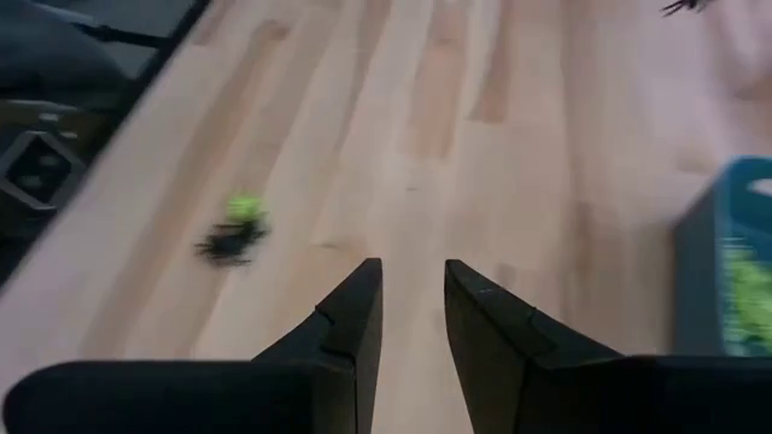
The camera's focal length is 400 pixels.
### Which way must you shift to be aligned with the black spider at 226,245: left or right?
Left.

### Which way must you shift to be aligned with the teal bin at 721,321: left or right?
Right.

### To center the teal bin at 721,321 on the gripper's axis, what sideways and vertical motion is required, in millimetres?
159 millimeters to the right, then 62 millimeters down.

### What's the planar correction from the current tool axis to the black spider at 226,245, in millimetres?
119 millimeters to the left, then 58 millimeters down.

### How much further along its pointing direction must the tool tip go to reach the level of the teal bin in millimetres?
Approx. 69 millimeters.

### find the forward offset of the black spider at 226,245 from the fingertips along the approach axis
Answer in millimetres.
Approx. 151 millimeters.

